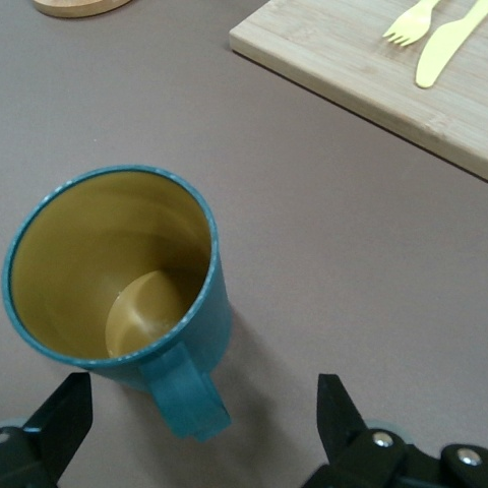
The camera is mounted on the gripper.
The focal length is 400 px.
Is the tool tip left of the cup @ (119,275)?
No
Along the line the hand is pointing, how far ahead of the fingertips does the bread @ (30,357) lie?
The camera can't see the bread from here.
